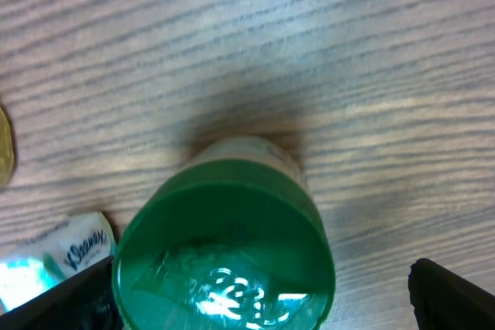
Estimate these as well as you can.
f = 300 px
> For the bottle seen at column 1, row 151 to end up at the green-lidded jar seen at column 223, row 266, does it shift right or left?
Right
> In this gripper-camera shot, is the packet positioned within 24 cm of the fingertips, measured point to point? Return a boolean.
True
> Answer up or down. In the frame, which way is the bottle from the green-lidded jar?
Up
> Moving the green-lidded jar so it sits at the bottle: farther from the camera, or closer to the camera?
Farther
